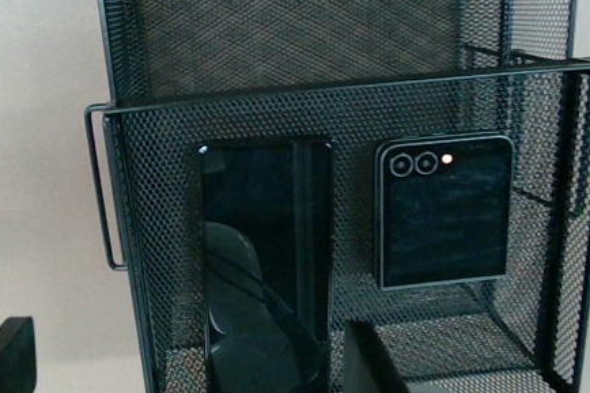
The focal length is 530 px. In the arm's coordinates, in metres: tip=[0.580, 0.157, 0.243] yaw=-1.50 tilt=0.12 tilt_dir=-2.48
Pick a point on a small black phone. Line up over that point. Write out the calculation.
Small black phone: pixel (441, 234)
Spot straight below the gripper: (191, 206)
Error right in the picture: about 0.132 m
Error up in the picture: about -0.014 m
Picture right, in the arm's axes = (cos(yaw), sin(yaw)) = (cos(-1.50), sin(-1.50)) = (0.071, -0.997)
Picture up, in the arm's axes = (-sin(yaw), cos(yaw)) = (0.997, 0.071)
Move = error right * picture right + error up * picture up = 0.132 * (0.071, -0.997) + (-0.014) * (0.997, 0.071) = (-0.005, -0.133) m
Target = tip + move = (0.580, 0.157) + (-0.005, -0.133) = (0.575, 0.024) m
Distance to move = sqrt((-0.005)^2 + (-0.133)^2) = 0.133 m
Lined up before the move (within 0.02 m)? 0.133 >= 0.02, so no
